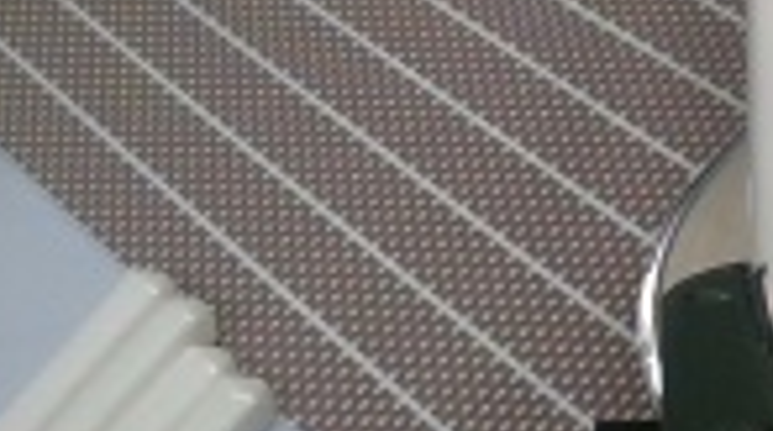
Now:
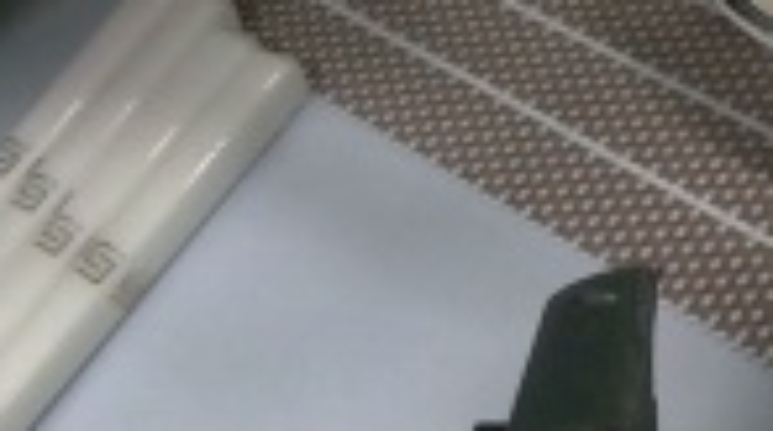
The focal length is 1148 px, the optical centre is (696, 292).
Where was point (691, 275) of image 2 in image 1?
out of view
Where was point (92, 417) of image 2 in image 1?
out of view
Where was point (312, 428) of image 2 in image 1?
out of view
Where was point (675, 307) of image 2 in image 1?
out of view
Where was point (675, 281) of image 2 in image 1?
out of view
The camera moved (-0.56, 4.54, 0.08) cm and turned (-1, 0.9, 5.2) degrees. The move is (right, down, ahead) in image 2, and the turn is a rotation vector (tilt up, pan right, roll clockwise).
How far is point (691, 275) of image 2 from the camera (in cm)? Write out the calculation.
Match in image 1: out of view, so can't triangulate
Estimated depth ≈ 13.1 cm
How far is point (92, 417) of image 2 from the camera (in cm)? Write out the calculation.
Match in image 1: out of view, so can't triangulate
Estimated depth ≈ 13.5 cm
